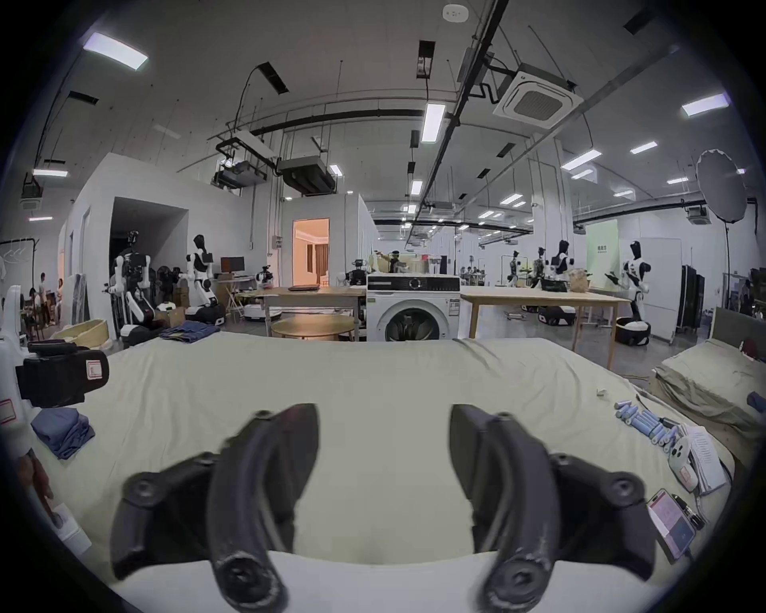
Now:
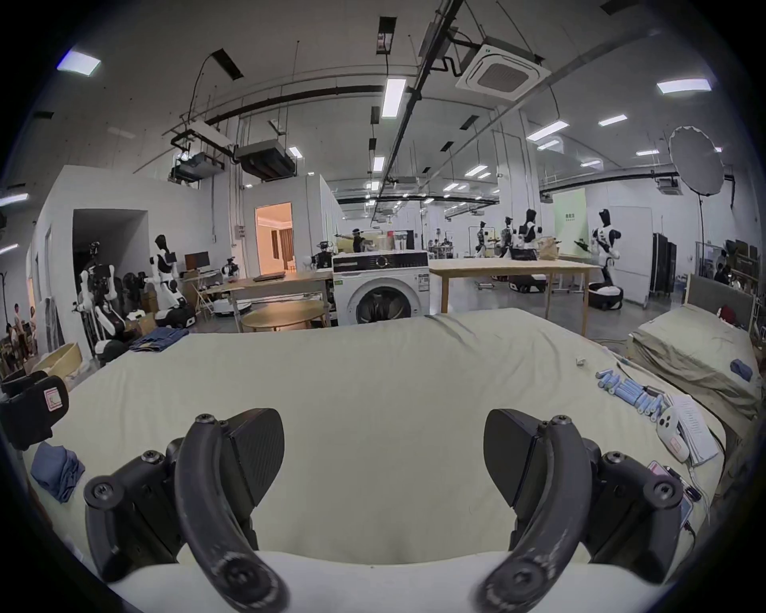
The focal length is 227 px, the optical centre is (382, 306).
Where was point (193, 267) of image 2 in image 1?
[228, 271]
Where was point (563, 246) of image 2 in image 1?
[594, 279]
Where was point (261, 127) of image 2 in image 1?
[304, 143]
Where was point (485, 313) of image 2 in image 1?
[511, 341]
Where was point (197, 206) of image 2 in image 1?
[237, 212]
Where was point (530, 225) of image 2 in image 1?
[563, 257]
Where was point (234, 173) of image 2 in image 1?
[276, 184]
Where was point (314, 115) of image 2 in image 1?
[355, 135]
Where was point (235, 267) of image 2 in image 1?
[269, 275]
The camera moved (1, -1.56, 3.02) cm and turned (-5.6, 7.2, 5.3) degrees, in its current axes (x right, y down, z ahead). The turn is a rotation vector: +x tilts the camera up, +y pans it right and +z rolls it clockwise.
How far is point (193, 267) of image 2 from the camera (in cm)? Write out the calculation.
Same point in image 1: (228, 271)
Lens distortion: too large to triangulate
Depth ≈ 388.5 cm
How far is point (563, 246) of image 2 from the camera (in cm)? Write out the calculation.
Same point in image 1: (594, 279)
Lens distortion: too large to triangulate
Depth ≈ 379.5 cm
